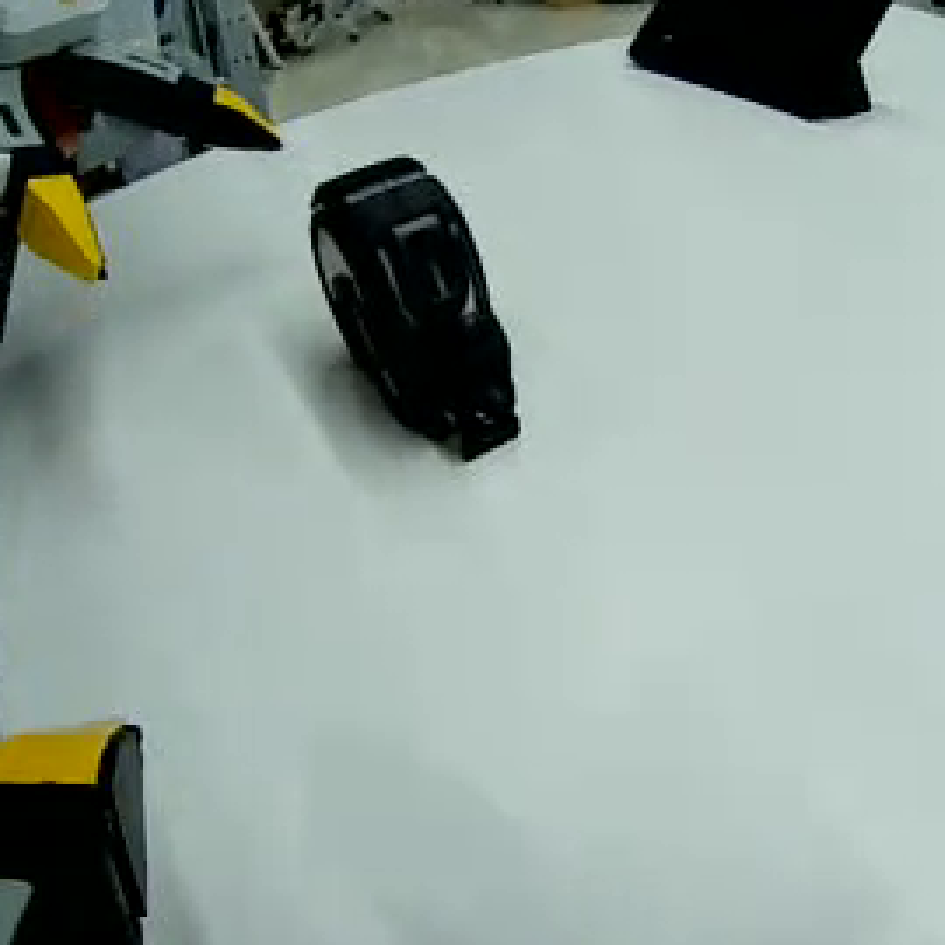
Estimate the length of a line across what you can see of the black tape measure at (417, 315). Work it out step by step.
True size ≈ 10.7 cm
Endpoints: (363, 171), (470, 456)
Apparent size = √((470 − 363)² + (456 − 171)²) = 304 px
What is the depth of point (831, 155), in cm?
45.9
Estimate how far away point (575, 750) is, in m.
0.174
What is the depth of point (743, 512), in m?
0.232
